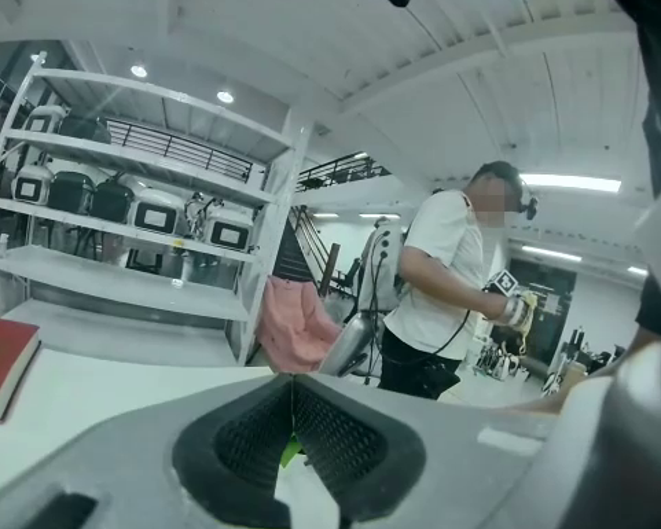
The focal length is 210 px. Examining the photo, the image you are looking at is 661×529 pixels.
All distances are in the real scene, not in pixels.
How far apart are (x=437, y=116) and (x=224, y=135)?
2168 mm

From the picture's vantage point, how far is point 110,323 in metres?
1.104

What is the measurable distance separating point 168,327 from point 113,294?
80.6 centimetres

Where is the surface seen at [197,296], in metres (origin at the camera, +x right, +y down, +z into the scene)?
(-1.009, 0.240, 1.361)

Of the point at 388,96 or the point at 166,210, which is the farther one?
the point at 388,96

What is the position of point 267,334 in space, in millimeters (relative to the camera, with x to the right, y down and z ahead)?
(-500, 571, 1562)

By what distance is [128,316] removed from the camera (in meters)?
1.303

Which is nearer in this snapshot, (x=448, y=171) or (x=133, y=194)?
(x=133, y=194)

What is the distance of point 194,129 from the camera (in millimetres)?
1230

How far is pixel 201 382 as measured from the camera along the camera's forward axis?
396mm

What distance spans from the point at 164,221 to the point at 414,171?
3412mm

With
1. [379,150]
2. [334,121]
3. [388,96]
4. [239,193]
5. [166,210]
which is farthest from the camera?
[379,150]

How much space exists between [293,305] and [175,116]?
6.128ft

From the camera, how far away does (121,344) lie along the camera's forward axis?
0.995m

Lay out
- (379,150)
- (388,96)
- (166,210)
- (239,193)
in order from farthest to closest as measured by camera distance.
(379,150) > (388,96) > (239,193) > (166,210)

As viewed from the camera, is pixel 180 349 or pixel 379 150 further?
pixel 379 150

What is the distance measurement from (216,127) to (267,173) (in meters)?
0.667

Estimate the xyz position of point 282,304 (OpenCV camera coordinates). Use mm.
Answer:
(-435, 367, 1838)

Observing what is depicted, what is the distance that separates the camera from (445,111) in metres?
1.836

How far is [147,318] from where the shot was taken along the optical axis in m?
1.416

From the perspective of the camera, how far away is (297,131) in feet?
6.268

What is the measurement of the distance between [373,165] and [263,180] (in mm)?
4406

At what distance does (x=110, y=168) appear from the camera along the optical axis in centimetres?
97.4
